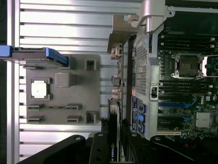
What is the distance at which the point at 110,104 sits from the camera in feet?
0.485

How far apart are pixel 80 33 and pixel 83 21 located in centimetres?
3.9

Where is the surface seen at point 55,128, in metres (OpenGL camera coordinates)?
(-0.165, -0.138, -0.410)

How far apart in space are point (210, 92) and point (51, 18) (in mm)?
525

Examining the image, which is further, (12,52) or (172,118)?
(172,118)

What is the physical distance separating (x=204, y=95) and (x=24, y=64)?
507mm

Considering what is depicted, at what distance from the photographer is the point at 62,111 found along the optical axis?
15.73 inches

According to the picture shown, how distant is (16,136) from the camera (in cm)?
40.7

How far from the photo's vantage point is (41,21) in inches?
15.68

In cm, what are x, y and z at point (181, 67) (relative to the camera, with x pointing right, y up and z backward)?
(21.5, 4.8, -39.4)

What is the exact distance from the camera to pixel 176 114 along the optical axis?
0.399 metres

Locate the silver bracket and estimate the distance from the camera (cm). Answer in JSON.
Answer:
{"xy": [120, 33], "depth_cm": 12.1}

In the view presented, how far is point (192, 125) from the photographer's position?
40.2 cm

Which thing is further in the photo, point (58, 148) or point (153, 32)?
point (153, 32)

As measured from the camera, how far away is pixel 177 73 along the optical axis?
39.0cm

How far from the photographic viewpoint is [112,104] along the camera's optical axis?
147mm

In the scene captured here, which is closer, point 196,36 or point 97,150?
point 97,150

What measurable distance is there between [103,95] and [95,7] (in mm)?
263
